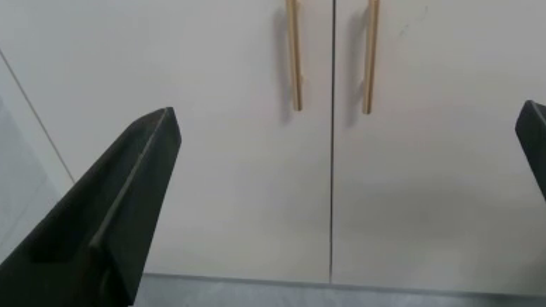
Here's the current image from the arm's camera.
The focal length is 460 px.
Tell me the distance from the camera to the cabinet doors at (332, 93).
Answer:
0.506 m
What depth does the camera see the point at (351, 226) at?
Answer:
0.674 m
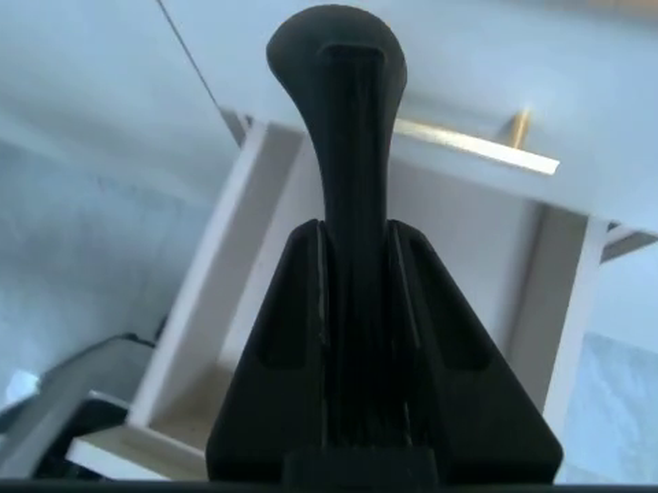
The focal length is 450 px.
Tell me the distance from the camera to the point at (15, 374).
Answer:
0.915 m
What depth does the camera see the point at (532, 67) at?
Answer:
0.213 m
